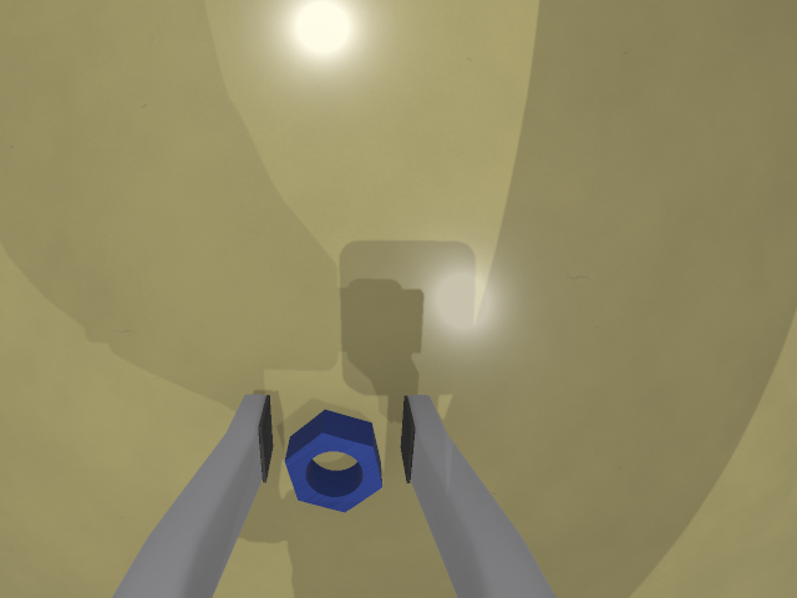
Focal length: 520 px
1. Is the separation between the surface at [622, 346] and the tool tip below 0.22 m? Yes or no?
yes
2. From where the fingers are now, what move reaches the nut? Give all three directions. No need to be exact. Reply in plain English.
Should be 0.00 m left, 0.03 m down and 0.00 m forward.
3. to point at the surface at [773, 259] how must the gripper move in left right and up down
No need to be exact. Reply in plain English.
Shift it 0.19 m right and 0.06 m up.
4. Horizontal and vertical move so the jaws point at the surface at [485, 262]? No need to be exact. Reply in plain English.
0.05 m right and 0.05 m up to line up with the surface at [485, 262].
